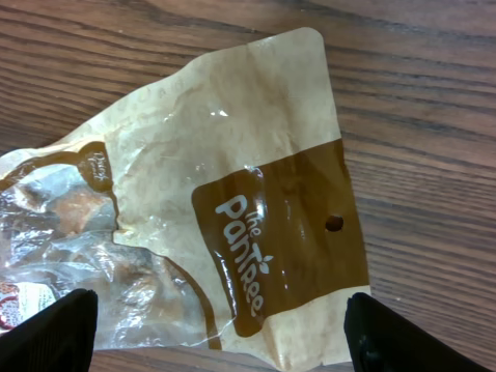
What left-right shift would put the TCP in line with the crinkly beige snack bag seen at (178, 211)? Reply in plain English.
Maybe 17mm to the left.
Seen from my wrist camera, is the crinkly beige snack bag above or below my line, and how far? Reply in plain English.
It's 8mm up.
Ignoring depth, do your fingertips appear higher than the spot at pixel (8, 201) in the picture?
No.
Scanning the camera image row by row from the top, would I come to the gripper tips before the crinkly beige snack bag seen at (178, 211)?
No.
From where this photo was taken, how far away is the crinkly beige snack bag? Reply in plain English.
It's 130mm away.
